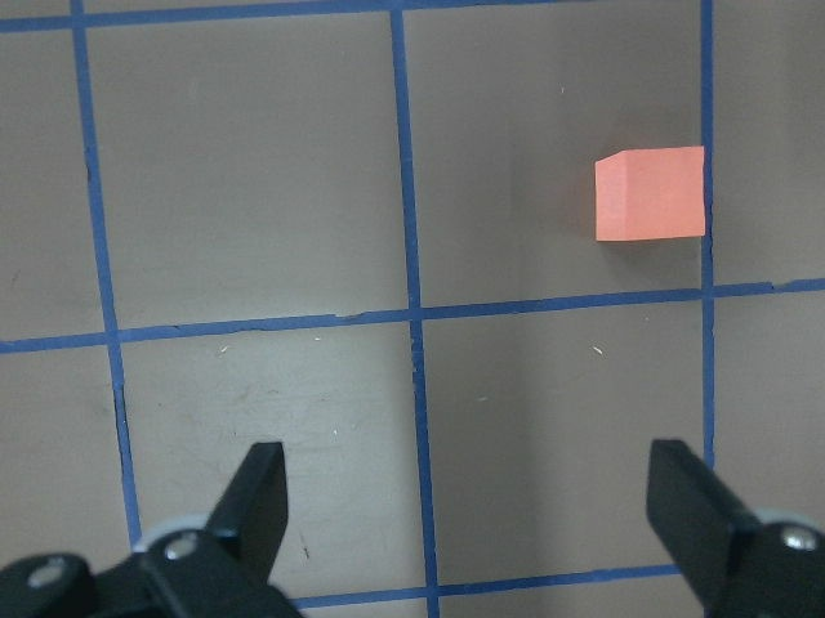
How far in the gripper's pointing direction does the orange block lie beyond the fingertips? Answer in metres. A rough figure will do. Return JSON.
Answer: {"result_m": 0.28}
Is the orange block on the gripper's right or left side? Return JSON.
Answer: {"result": "right"}
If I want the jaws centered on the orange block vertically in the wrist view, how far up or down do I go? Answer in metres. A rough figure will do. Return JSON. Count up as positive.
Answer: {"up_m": 0.06}
